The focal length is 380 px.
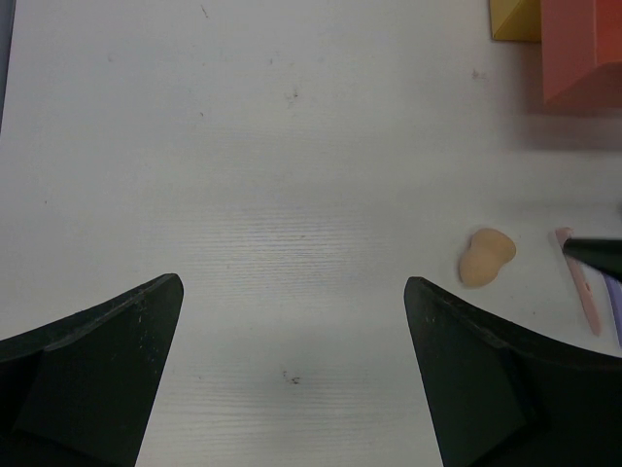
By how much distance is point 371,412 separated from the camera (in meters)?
0.34

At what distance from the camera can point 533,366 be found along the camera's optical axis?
0.218 feet

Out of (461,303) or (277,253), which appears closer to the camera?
(461,303)

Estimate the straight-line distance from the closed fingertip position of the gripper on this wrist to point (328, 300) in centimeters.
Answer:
20.6

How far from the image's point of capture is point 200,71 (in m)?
0.38

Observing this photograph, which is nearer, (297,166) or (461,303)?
(461,303)

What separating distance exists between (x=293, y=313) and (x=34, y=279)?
0.24 meters

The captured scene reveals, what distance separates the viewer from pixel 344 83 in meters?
0.39

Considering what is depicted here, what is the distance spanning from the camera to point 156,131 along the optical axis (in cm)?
37.0

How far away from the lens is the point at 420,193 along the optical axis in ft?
1.21

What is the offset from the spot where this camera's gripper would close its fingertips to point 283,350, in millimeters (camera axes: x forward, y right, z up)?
(192, -16, -83)

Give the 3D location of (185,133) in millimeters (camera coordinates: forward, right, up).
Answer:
(371, -119, 104)

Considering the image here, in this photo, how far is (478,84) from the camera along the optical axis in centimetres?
39.0

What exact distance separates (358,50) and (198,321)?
0.31 metres

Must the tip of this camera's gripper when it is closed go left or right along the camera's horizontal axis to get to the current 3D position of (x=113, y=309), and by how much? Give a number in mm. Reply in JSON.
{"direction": "left", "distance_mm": 47}

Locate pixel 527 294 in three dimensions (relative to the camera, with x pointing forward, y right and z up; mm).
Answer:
(357, 209, -52)

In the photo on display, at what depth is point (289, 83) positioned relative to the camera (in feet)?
1.26

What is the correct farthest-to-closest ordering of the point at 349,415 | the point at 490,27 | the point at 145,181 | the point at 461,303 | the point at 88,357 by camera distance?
the point at 490,27 > the point at 145,181 > the point at 349,415 > the point at 461,303 > the point at 88,357

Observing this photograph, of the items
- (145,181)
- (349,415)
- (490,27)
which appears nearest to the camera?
(349,415)

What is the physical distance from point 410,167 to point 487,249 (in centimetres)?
10.6

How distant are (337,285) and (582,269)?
239 millimetres

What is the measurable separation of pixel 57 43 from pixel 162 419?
0.38 m

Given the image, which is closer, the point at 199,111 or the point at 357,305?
the point at 357,305

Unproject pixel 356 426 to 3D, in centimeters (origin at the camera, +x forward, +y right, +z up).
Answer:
(33.3, 4.4, -16.5)

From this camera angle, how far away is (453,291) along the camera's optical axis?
1.165 feet

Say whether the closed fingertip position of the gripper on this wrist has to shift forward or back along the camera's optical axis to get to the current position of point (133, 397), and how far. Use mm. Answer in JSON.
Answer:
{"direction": "back", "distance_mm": 40}
